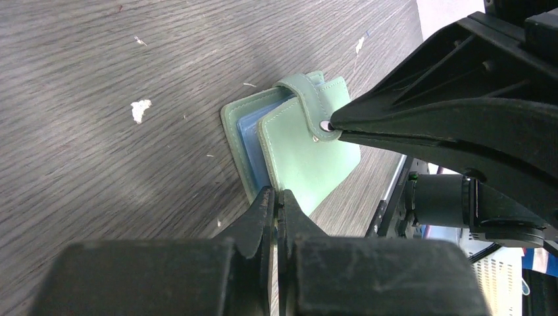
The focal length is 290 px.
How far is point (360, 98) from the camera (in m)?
0.161
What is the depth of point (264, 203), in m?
0.117
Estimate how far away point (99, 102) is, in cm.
10.0
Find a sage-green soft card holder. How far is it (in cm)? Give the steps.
Location: (310, 160)
Endpoints: (277, 83), (317, 205)
Size in pixels = sqrt((317 - 277)**2 + (205 - 83)**2) = 128 px
Actual size ~ 7.6 cm
Distance from the camera = focal length * actual size / size in pixels = 290 * 7.6 / 128 = 17.2 cm
